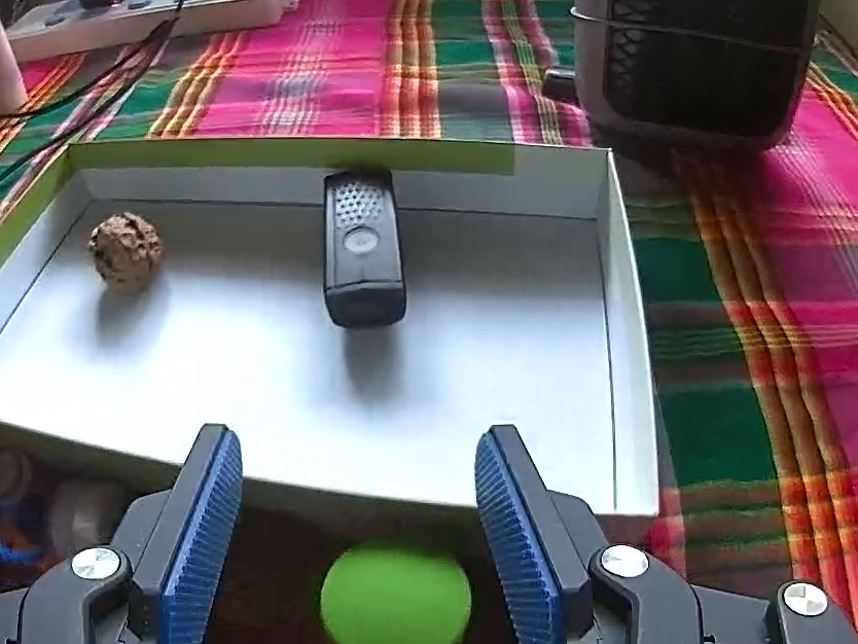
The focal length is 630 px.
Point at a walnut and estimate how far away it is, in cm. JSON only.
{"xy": [126, 244], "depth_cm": 23.1}
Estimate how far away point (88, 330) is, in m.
0.235
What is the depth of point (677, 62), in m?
0.244
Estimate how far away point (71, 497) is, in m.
0.158
